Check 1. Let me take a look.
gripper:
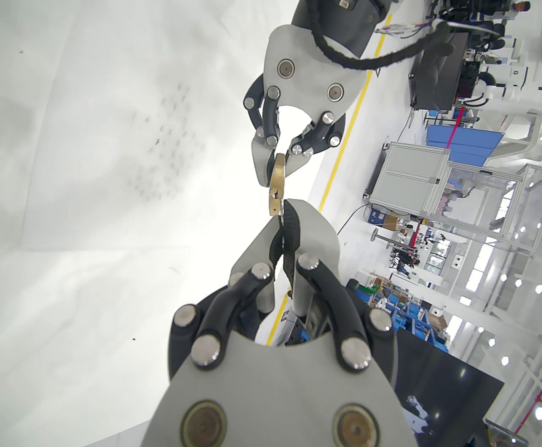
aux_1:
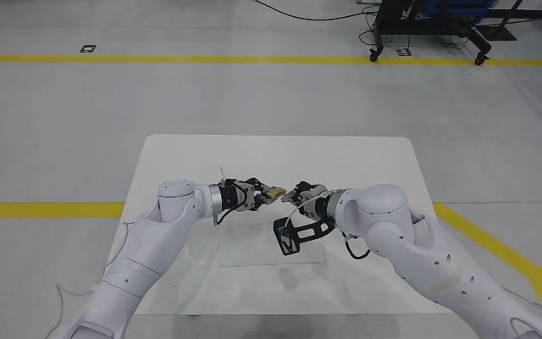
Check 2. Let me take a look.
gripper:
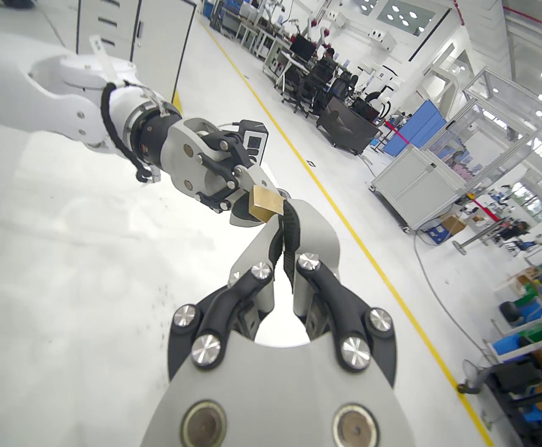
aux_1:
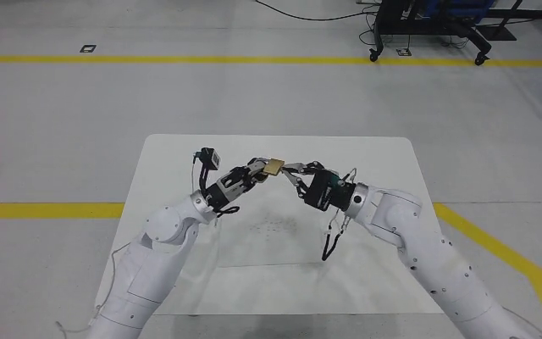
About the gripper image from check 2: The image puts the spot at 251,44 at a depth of 5248 millimetres.
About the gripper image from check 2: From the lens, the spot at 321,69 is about 3845 millimetres away.
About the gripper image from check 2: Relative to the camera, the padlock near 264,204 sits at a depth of 166 millimetres.
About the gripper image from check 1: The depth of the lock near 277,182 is 163 millimetres.
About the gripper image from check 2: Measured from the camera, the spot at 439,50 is 5323 millimetres away.
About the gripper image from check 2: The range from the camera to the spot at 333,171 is 2892 millimetres.
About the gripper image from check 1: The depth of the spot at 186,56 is 232 millimetres.
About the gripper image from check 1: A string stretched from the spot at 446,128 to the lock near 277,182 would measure 6775 millimetres.
